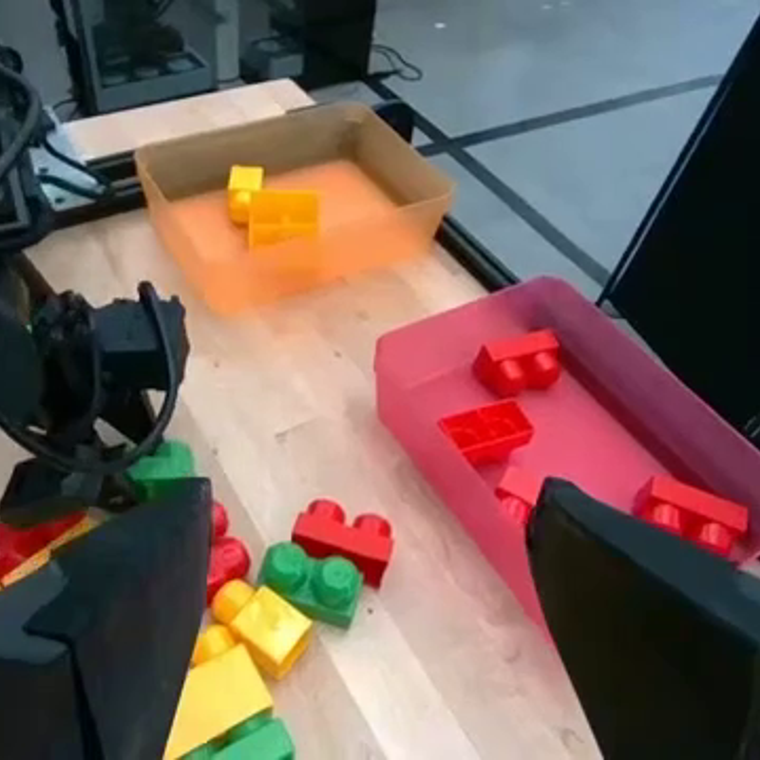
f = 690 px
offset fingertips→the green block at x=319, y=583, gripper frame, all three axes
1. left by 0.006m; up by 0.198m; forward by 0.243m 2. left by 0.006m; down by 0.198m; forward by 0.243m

2

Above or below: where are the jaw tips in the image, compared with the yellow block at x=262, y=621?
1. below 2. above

2

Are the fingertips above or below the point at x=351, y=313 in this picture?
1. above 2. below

2

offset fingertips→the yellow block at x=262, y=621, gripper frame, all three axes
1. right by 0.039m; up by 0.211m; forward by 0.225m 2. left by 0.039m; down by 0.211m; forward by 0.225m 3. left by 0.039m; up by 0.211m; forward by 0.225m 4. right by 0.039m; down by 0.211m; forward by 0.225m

2

